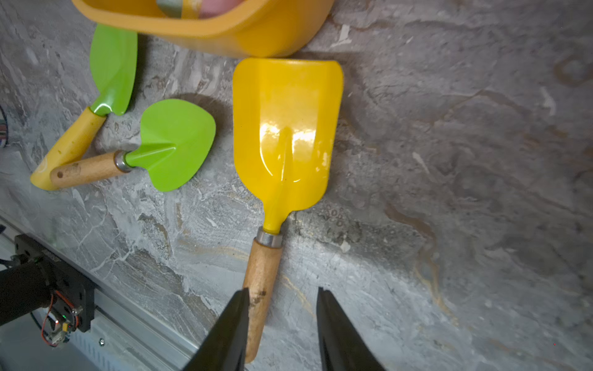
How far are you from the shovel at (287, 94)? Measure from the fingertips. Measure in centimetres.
Estimated at 10.3 centimeters.
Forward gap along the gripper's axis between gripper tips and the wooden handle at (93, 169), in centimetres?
I'd say 11.9 centimeters.
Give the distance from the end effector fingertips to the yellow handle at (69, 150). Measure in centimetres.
About 26.6 centimeters.
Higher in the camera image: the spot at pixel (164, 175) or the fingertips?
In the camera image, the spot at pixel (164, 175) appears higher than the fingertips.
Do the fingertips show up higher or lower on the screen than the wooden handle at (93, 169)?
In the picture, the fingertips appear lower than the wooden handle at (93, 169).
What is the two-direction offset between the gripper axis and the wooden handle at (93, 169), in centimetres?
18.4 centimeters left and 1.0 centimeters up to line up with the wooden handle at (93, 169).
